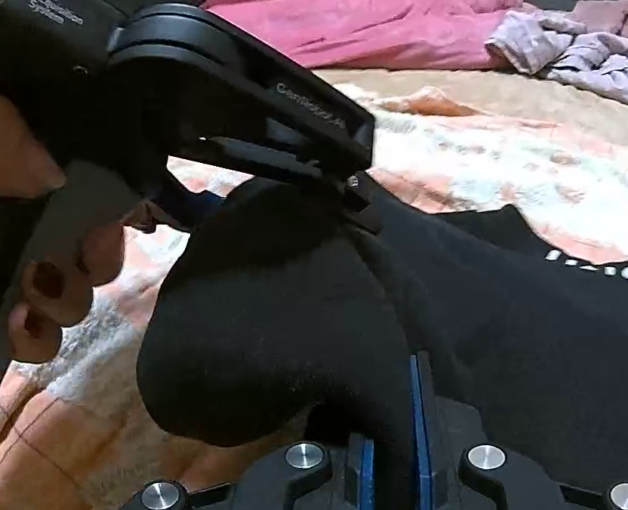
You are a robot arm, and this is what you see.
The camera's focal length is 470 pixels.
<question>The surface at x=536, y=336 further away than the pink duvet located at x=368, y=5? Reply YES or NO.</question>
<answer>NO.</answer>
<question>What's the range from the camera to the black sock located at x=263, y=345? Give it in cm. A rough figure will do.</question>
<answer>10 centimeters.</answer>
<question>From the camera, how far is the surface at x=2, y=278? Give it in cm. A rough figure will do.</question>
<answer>10 centimeters.</answer>
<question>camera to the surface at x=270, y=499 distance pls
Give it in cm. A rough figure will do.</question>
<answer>7 centimeters.</answer>
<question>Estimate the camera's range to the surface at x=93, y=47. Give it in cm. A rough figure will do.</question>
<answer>9 centimeters.</answer>
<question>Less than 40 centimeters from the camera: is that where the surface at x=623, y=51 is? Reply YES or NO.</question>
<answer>NO.</answer>
